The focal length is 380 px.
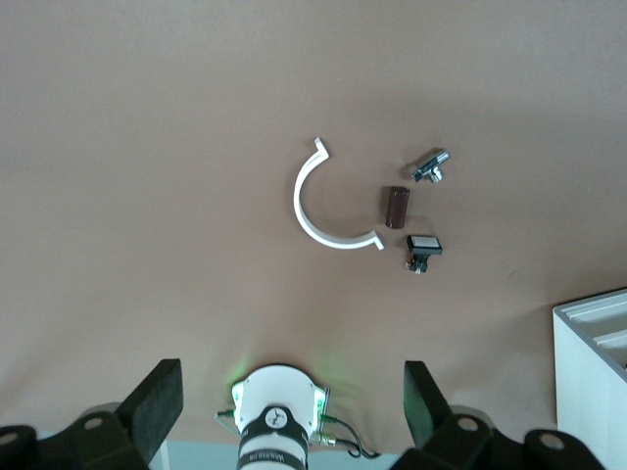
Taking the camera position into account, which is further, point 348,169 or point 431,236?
point 431,236

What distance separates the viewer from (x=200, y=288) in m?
0.665

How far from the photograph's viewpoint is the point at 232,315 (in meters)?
0.692

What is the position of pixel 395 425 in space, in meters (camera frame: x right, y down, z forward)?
(0.173, 0.409, 0.829)

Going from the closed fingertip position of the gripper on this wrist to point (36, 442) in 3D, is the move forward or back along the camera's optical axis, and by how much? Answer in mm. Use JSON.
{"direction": "back", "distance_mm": 60}

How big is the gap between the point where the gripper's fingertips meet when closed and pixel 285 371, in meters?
0.604

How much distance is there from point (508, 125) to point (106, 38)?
0.563 m

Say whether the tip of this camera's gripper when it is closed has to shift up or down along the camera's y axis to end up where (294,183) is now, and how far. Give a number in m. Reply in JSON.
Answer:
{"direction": "up", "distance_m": 0.147}

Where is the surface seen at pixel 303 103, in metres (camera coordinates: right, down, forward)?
(-0.019, -0.190, 0.529)

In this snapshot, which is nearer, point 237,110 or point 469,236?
point 237,110

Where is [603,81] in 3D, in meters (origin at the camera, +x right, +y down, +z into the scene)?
(0.397, -0.218, 0.520)

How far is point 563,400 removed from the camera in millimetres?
743

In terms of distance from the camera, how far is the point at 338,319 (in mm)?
697

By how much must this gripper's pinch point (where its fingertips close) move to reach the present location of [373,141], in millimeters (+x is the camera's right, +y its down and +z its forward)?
(94, -205, 390)

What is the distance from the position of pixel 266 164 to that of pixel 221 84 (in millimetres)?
125

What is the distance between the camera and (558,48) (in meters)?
0.501

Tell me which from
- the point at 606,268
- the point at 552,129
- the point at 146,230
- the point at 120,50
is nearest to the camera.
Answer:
the point at 120,50

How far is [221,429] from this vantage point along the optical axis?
827mm

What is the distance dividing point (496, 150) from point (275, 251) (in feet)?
1.229

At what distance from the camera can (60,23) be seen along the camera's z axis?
1.579 feet

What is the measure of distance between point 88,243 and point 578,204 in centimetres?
79.7

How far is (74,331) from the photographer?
0.703 metres

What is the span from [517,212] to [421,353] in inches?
12.57

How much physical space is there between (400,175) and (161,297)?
46.0 cm

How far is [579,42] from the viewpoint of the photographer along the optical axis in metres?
0.498

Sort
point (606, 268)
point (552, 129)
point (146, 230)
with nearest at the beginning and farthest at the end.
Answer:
point (552, 129), point (146, 230), point (606, 268)

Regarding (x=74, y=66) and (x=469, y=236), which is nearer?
(x=74, y=66)
